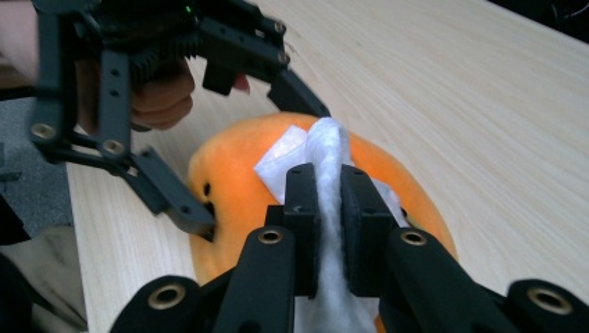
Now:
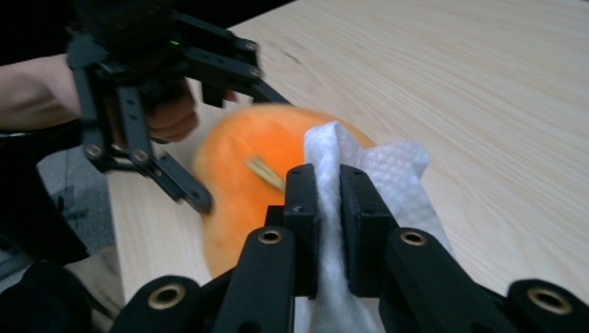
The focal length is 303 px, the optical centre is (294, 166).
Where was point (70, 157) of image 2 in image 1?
[1, 110]
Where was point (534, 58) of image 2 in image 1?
[523, 87]
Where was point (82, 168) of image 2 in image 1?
[16, 124]
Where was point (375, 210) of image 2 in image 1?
on the gripper
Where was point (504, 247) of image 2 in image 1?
[495, 275]
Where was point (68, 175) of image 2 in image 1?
[0, 131]
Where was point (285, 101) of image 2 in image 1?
moved
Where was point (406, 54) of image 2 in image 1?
[404, 61]
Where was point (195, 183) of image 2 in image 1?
moved
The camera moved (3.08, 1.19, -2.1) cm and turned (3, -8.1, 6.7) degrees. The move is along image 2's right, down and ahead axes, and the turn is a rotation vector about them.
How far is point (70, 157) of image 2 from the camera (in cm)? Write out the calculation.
Same point in image 1: (1, 110)
Lens distortion: small
Without the rotation = (1, 110) rotated by (-3, 8.1, -6.7) degrees = (73, 160)
Shift in x = 73 - 70 = 3 px, too small to triangulate
Estimated depth ≈ 151.7 cm
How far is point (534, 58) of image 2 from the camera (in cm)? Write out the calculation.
Same point in image 1: (523, 87)
Lens distortion: small
Without the rotation = (523, 87) rotated by (-3, 8.1, -6.7) degrees = (582, 63)
Shift in x = 582 - 534 = 48 px
Pixels from centre = 582 - 294 = 288 px
Depth = (focal length · move right - pixels from centre · move ahead) / shift = (303 · 3.08 - 288 · (-2.1)) / 48 = (933.24 - (-604.8)) / 48 = 1538.04 / 48 = 32.0 cm
